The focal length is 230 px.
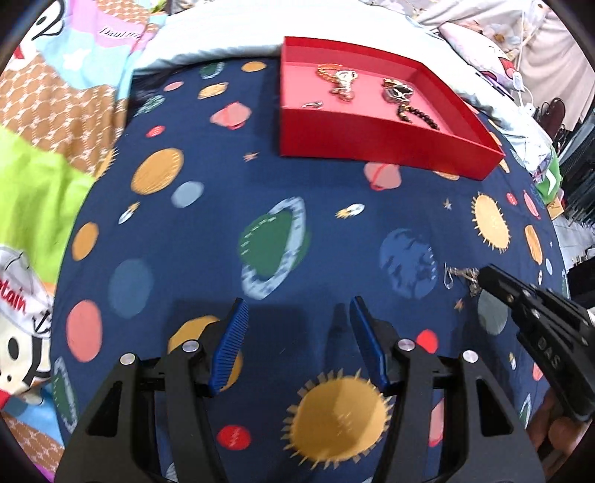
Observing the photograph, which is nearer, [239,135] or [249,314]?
[249,314]

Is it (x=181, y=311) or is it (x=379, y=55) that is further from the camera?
(x=379, y=55)

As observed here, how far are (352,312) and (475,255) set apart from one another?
144 millimetres

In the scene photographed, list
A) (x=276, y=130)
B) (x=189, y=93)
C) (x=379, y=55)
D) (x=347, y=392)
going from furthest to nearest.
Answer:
(x=379, y=55) → (x=189, y=93) → (x=276, y=130) → (x=347, y=392)

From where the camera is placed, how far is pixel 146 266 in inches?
5.33

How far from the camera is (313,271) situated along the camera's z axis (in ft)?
0.479

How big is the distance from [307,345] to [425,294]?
0.302 ft

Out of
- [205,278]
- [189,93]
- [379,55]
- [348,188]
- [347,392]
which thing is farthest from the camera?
[379,55]

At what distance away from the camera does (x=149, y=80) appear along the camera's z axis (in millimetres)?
260

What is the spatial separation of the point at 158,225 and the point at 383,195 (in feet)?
0.586

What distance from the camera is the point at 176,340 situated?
118 millimetres

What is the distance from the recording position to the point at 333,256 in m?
0.151

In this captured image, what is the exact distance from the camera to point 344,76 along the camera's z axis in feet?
0.799

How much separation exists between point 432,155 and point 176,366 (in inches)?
9.37

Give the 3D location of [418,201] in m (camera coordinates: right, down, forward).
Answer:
(0.106, -0.035, 0.179)

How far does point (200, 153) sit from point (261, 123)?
6.7cm

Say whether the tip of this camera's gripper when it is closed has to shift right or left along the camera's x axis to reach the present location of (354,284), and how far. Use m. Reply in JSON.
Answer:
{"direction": "right", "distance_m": 0.037}

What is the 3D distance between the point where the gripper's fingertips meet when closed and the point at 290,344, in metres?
0.027

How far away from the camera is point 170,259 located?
5.50 inches

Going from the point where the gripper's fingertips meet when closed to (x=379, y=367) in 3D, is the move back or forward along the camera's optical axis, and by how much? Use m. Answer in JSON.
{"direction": "back", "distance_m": 0.062}

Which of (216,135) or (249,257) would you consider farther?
(216,135)

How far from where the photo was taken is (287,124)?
150 millimetres

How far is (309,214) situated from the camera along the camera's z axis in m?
0.163

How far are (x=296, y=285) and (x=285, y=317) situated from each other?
0.070 ft

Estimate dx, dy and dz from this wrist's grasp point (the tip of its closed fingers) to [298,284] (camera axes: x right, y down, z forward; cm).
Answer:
(0.1, -0.8, 1.1)

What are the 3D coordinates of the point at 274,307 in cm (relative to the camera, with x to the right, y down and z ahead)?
(-1.4, 4.0, 13.4)

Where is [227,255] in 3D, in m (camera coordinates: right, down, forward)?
(-0.046, 0.009, 0.145)
